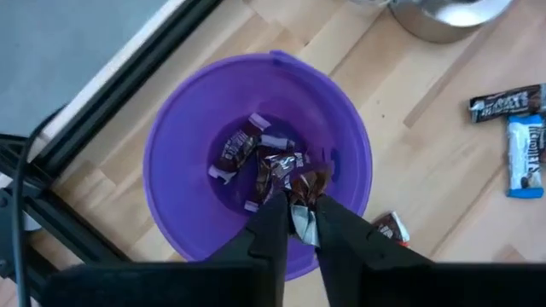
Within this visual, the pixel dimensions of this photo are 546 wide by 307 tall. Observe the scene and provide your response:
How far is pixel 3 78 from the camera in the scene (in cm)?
28.8

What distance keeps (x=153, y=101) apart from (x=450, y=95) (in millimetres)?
320

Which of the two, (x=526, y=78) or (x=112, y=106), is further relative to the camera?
(x=526, y=78)

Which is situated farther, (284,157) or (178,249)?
(284,157)

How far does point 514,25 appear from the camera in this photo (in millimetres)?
306

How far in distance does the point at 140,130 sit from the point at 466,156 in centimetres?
35.1

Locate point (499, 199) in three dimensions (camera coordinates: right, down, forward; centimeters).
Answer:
(24.8, 4.9, 30.2)

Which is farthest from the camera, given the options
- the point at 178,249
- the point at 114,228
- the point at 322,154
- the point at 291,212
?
the point at 114,228

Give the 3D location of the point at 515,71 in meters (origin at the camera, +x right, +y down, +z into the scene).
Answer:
(0.269, -0.095, 0.306)

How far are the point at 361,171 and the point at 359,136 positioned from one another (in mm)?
23

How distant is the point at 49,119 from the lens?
0.28 metres

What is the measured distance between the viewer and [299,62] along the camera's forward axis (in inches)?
6.94

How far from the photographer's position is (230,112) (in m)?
0.26

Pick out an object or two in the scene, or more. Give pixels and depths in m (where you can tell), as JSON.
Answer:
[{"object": "purple basket", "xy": [171, 128], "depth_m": 0.186}, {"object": "dark brown candy", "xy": [304, 189]}]

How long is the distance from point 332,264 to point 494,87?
33.8 cm

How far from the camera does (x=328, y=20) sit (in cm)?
29.7

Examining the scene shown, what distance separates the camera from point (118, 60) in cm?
27.4

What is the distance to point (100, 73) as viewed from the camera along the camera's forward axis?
273 millimetres
